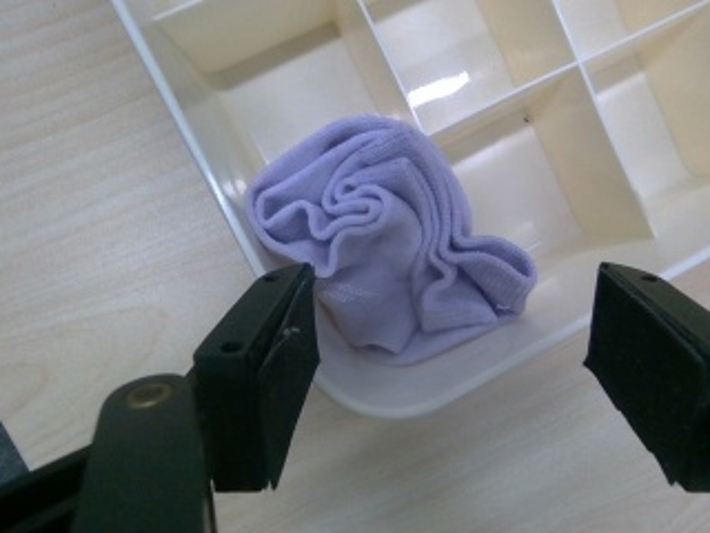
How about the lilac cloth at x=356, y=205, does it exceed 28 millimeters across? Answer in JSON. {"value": true}
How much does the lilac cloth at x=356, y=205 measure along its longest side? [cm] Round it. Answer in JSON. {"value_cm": 7}
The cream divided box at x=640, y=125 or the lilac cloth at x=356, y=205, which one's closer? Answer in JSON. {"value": "lilac cloth"}
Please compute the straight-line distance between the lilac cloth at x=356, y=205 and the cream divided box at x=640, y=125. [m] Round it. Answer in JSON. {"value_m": 0.15}
